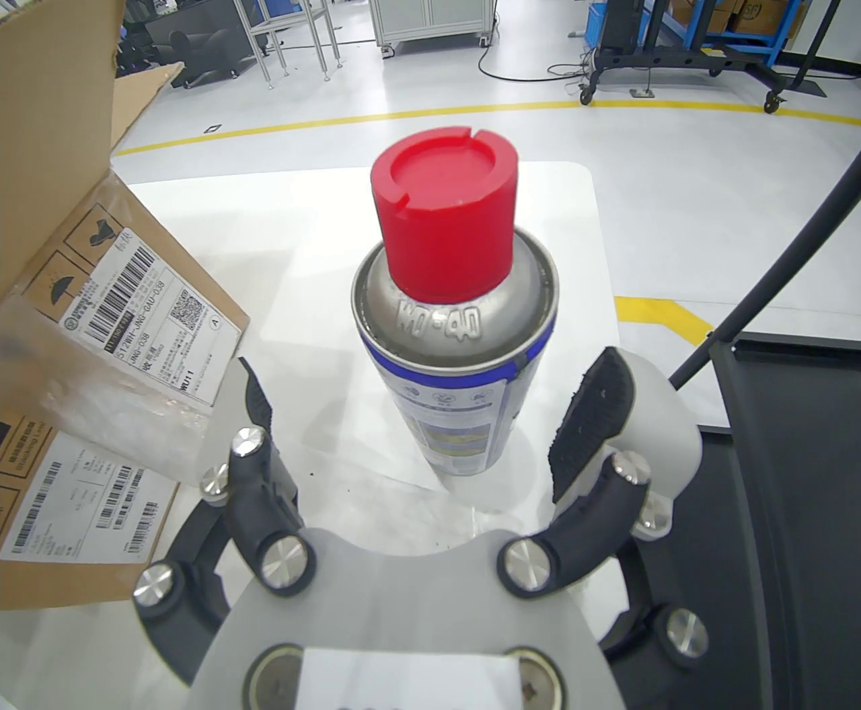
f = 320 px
the cardboard box at column 111, row 317 vs the spray can nearer camera: the spray can
the red cap_width: 0.030 m
the red cap z-depth: 0.065 m
